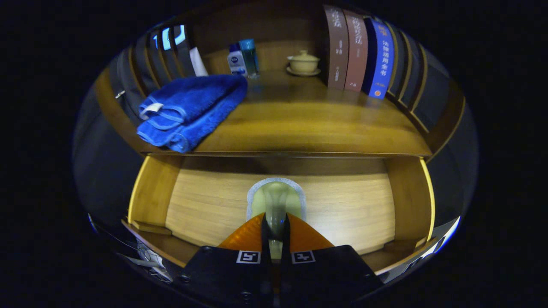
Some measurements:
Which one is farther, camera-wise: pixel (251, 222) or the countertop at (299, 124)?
The countertop at (299, 124)
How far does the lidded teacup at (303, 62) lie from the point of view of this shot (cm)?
Approx. 23.7 cm
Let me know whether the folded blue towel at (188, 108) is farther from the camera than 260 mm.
Nope
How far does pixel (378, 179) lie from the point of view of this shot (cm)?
Approx. 23.6 cm
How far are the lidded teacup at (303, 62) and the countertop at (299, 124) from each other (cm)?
Approx. 20.9 cm
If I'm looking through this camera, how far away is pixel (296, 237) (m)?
Approx. 0.092 m
